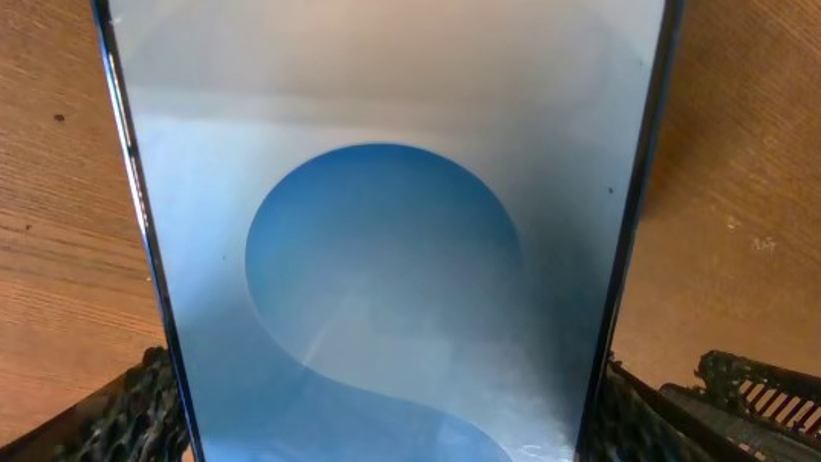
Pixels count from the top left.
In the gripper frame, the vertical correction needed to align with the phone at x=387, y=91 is 5.7 centimeters up.
